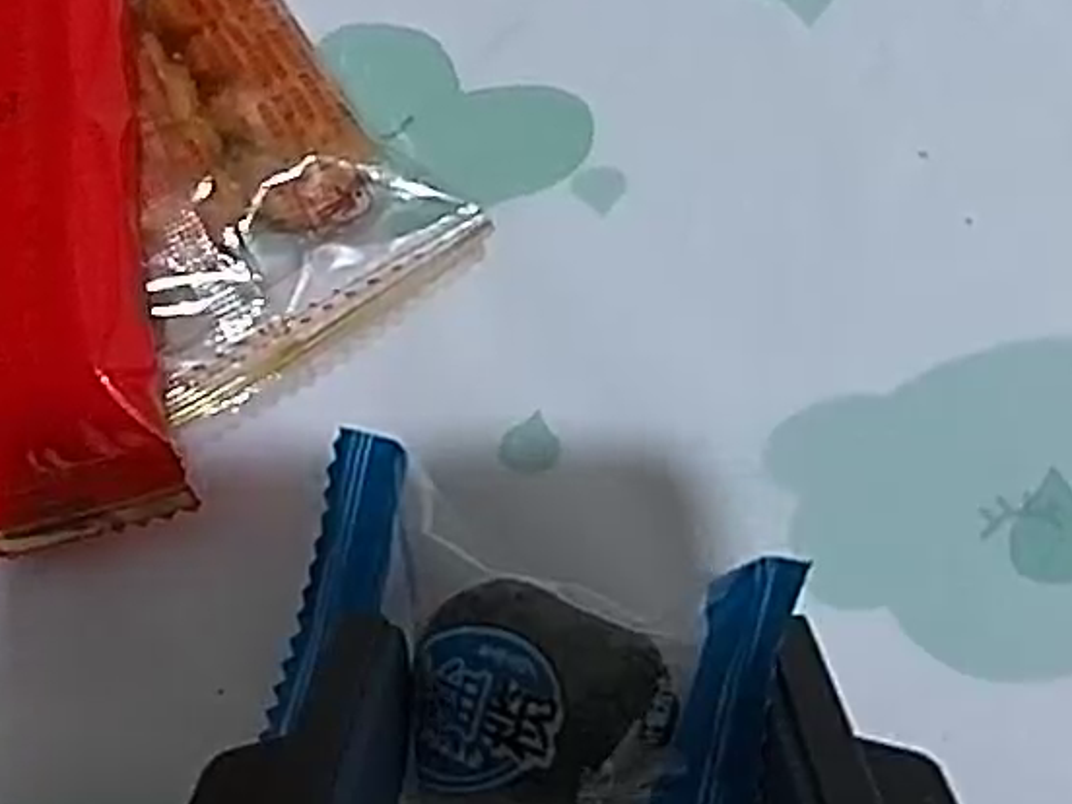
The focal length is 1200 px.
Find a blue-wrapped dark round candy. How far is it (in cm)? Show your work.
Pixel: (529, 686)
Opposite edges: (418, 682), (671, 695)
Apparent size = sqrt((671 - 418)^2 + (695 - 682)^2) = 253 px
Real size: about 2.4 cm
Depth = focal length * real size / apparent size = 1200 * 2.4 / 253 = 11.4 cm
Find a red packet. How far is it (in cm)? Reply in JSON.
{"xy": [0, 344], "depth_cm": 13.8}
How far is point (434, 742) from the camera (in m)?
0.107
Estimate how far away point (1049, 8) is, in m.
0.171
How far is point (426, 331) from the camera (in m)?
0.158
